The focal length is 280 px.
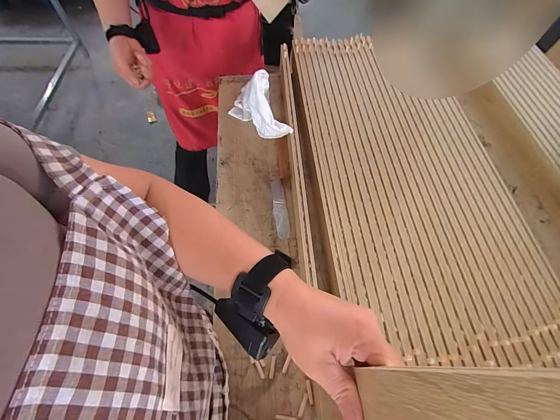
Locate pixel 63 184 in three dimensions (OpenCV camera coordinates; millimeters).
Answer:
(-158, -19, 204)

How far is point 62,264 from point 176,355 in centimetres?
12.7

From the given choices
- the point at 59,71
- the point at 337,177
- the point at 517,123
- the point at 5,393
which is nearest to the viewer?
the point at 5,393

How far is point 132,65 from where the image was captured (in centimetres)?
62.2

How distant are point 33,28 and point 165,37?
179.4cm

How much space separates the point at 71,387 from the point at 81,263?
7.2 centimetres

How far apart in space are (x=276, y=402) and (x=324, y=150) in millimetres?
435

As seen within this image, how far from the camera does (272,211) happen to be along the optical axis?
550mm

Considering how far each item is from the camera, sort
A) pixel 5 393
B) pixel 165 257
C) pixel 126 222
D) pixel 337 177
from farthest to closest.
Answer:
pixel 337 177, pixel 165 257, pixel 126 222, pixel 5 393

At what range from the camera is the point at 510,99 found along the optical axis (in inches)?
24.15

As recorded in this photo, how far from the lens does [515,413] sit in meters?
0.085

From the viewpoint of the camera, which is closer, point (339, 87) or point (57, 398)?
point (57, 398)

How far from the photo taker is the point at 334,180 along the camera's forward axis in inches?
20.62

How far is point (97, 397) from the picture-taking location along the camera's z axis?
166mm

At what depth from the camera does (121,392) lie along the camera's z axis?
0.178m

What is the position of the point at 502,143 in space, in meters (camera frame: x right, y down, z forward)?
(0.486, -0.146, 0.609)

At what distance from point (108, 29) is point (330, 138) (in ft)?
1.761

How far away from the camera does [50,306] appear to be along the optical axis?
0.537ft

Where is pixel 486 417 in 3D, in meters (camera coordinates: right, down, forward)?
(0.071, 0.071, 0.096)

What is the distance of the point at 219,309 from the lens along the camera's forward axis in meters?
0.305

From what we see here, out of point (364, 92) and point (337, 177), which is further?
point (364, 92)

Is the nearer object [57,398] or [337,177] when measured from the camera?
[57,398]

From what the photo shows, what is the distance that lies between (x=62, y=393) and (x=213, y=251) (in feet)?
0.484
